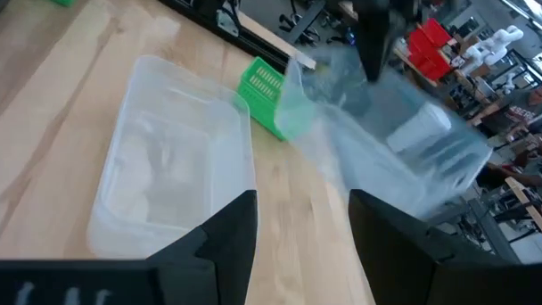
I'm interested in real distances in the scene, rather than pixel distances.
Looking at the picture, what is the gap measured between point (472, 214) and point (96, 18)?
2743mm

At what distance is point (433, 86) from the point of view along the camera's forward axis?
110.73 inches

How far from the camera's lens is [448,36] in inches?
96.41

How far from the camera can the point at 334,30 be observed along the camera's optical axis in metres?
3.925

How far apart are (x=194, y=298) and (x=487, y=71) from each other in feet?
12.425

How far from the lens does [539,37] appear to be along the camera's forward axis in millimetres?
3803

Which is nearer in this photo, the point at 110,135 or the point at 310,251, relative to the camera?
the point at 110,135

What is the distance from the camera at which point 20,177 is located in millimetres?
262

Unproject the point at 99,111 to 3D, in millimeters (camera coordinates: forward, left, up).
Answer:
(347, 206, 50)

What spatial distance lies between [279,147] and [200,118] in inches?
7.40

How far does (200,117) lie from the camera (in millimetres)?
375

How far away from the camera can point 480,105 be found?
3.269 meters

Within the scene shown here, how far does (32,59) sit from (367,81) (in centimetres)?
39.1

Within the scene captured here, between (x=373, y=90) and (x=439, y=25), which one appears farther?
(x=439, y=25)

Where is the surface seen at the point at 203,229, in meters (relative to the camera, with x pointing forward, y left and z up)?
(0.072, 0.017, -0.019)

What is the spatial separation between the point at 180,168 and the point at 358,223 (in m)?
0.312

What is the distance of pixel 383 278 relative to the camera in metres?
0.079

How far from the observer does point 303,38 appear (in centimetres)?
307.4

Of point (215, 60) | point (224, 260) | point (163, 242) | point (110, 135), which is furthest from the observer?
point (215, 60)

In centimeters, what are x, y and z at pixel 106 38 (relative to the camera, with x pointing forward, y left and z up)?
(41.8, 23.9, 16.5)

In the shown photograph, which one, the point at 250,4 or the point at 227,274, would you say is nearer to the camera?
the point at 227,274

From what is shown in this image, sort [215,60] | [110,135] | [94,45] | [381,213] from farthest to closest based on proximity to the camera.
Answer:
[215,60] > [94,45] > [110,135] > [381,213]

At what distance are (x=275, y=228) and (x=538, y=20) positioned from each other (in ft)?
17.533
